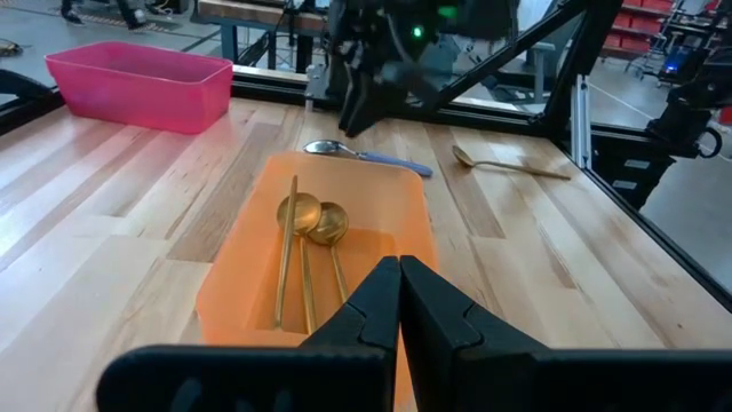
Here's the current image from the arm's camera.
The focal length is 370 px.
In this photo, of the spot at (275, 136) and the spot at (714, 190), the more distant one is the spot at (714, 190).
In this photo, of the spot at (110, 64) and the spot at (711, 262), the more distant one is the spot at (711, 262).
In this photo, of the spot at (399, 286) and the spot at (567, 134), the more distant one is the spot at (567, 134).
